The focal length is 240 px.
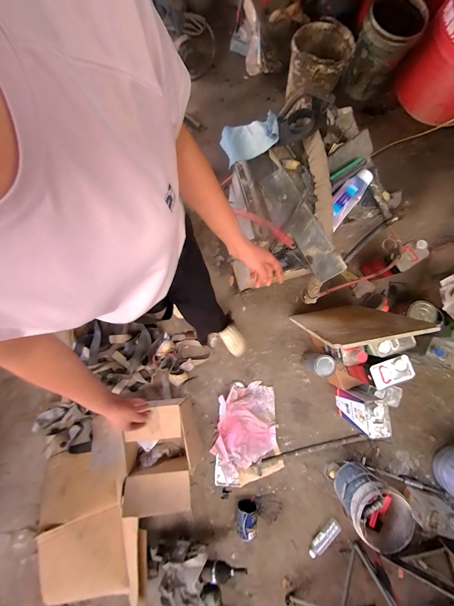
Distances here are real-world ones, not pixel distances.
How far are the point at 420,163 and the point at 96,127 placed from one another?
6.550 ft

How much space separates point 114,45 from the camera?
0.16 meters

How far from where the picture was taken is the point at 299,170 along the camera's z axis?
724 mm

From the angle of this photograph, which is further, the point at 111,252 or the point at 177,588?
the point at 177,588

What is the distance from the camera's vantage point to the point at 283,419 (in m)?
1.34

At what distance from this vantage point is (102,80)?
0.17 m

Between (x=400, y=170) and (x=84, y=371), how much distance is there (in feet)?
6.44

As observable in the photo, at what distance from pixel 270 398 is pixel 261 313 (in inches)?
19.25

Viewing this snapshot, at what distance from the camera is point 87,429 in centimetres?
138.8

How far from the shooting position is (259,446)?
1.29 m

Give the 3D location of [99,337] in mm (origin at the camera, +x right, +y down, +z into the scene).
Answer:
(-763, 209, 1428)

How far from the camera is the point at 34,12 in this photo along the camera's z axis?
5.31 inches

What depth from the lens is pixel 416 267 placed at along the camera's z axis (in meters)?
1.38

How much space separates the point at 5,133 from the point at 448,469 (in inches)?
70.85

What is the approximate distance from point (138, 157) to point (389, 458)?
1.69 meters

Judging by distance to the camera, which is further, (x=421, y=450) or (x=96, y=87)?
(x=421, y=450)

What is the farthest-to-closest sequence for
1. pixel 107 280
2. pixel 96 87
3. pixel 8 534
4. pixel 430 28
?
pixel 8 534
pixel 430 28
pixel 107 280
pixel 96 87

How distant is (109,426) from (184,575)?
74.5cm

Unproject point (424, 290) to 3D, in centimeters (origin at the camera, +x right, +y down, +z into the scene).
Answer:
(107.0, -6.6, 129.5)

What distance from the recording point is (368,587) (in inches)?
45.67

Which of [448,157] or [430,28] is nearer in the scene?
[430,28]

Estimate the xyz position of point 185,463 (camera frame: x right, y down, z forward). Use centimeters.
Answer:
(-22.5, 86.0, 127.8)

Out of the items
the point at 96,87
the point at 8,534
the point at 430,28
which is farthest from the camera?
the point at 8,534
